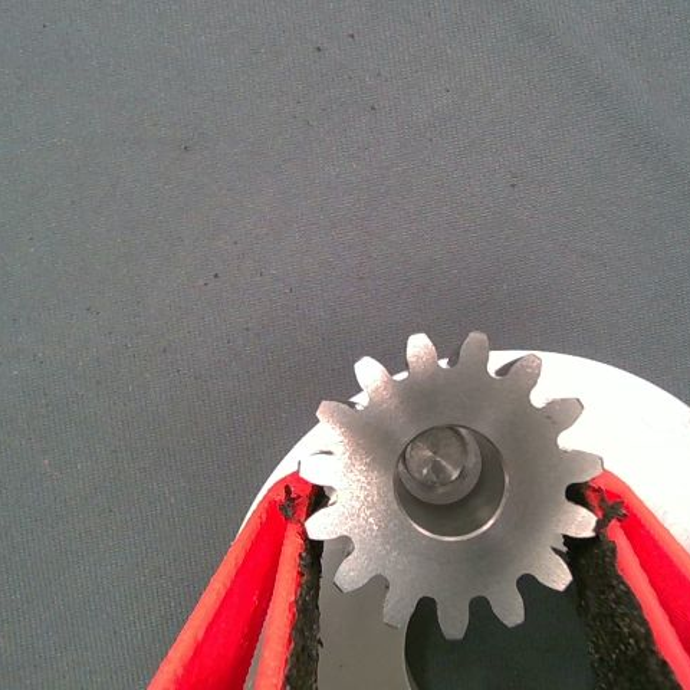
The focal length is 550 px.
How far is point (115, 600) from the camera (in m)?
0.132
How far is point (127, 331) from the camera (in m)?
0.132
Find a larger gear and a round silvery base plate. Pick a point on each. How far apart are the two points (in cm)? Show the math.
Larger gear: at (434, 430), depth ≈ 8.0 cm
Round silvery base plate: at (651, 439), depth ≈ 12.8 cm
Difference in the image plane ≈ 5.5 cm
Depth difference = 12.8 - 8.0 = 4.8 cm
Distance = sqrt(difference in the image plane^2 + depth difference^2) = sqrt(5.5^2 + 4.8^2) = 7.3 cm
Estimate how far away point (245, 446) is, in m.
0.133
